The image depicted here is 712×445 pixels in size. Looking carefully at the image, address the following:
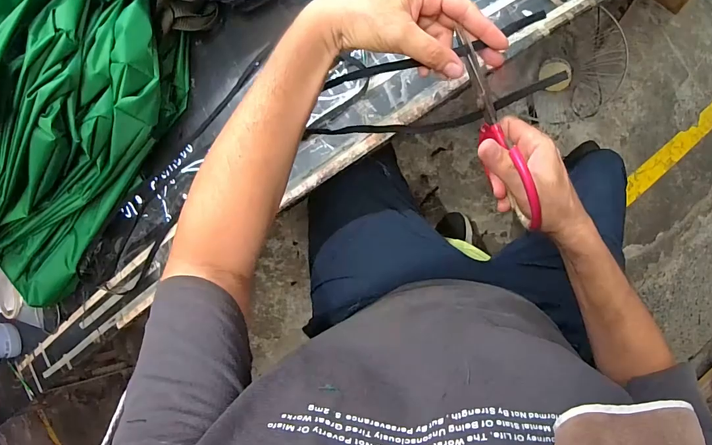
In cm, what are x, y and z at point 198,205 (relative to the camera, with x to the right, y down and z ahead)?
(-13.8, -1.2, 33.5)

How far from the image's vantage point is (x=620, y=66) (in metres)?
1.095

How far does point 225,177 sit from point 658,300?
1366mm

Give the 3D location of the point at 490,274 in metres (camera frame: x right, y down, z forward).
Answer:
(0.187, 0.076, 0.544)

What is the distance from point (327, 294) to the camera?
58.1 cm

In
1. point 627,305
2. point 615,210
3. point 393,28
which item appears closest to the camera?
point 393,28

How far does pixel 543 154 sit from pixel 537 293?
23.8 centimetres

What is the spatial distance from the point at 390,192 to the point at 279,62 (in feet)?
1.086

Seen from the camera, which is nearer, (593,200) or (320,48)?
(320,48)

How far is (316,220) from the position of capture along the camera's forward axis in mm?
617

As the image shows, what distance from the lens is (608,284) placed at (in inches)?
13.29

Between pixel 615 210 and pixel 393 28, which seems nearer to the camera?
pixel 393 28

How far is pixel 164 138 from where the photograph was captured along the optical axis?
1.937ft

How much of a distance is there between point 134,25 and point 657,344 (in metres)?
0.740

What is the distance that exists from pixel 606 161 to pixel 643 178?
691 mm

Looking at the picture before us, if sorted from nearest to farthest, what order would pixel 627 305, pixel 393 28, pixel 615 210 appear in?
1. pixel 393 28
2. pixel 627 305
3. pixel 615 210

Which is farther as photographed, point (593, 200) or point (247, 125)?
point (593, 200)

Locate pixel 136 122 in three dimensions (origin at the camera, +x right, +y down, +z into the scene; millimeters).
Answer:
(-303, -125, 480)

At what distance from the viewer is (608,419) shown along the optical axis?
0.192 m

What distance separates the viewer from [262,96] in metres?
0.321

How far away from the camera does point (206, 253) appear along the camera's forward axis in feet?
1.100

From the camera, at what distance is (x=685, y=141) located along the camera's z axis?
107.1 cm

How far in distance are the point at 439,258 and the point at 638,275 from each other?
96.8 cm
